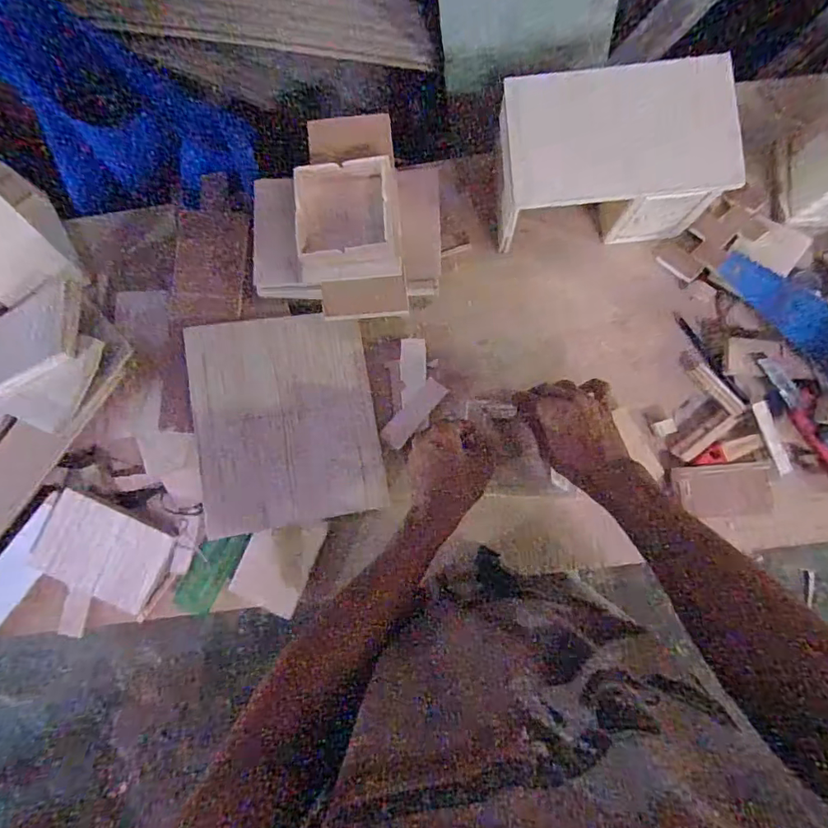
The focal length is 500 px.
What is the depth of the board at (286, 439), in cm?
58.3
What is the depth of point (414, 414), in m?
0.596
